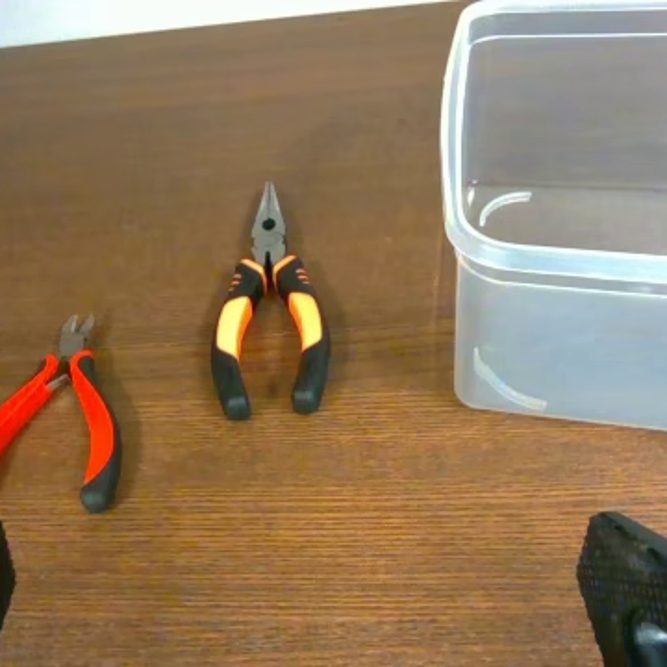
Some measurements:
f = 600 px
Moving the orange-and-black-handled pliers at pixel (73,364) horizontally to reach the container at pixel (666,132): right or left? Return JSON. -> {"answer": "right"}
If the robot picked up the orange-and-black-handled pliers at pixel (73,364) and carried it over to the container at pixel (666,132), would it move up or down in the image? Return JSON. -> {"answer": "up"}
